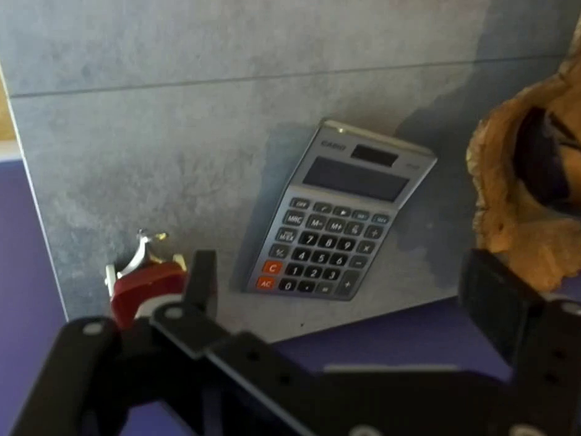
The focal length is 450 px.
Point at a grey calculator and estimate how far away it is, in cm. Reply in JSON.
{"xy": [362, 170], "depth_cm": 30.6}
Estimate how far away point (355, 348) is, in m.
0.396
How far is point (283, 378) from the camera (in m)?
0.086
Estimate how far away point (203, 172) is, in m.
0.292
